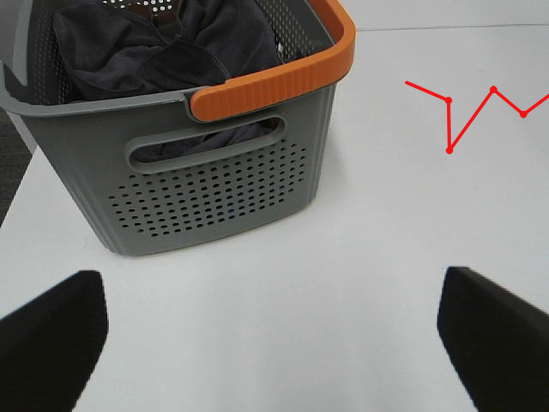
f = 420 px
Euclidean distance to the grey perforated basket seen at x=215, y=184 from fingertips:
24.4 centimeters
